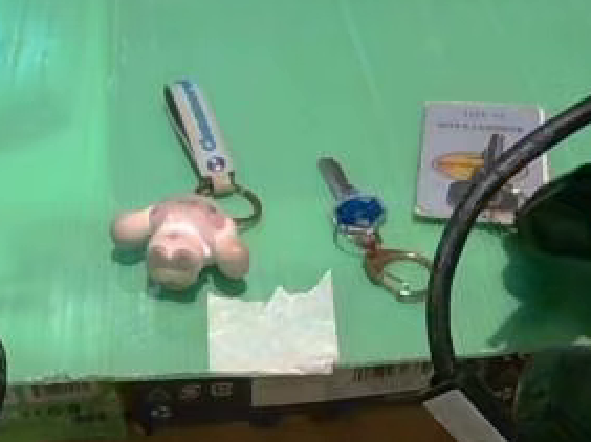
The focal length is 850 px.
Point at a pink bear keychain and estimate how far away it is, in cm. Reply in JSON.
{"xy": [185, 235], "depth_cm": 30.6}
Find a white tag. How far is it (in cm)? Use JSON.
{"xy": [189, 112], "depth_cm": 38.0}
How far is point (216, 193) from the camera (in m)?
0.350
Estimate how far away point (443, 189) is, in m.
0.344
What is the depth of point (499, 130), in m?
0.367
